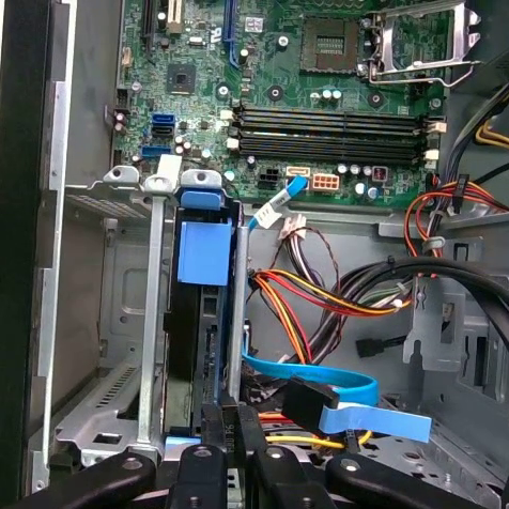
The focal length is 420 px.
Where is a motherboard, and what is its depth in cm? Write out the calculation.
Position in the image: (257, 90)
Endpoints: (117, 96), (444, 105)
Size in pixels = √((444 − 117)² + (105 − 96)²) = 327 px
Actual size ≈ 24.8 cm
Distance = focal length × actual size ÷ size in pixels = 420 × 24.8 ÷ 327 = 31.9 cm
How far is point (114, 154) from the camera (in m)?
0.326
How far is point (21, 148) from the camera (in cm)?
16.9
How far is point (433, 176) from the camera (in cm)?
30.8
